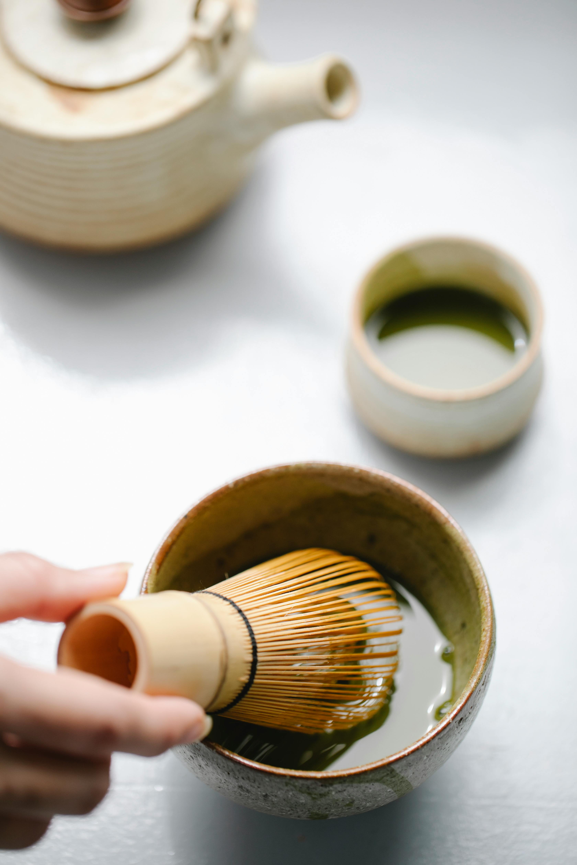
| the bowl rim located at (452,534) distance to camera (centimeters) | 43.2 |
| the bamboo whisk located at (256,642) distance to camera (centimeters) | 41.4 |
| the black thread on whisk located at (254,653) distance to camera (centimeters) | 41.1 |
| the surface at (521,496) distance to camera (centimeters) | 55.3 |
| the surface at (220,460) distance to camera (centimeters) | 56.7 |
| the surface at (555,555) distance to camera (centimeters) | 54.0 |
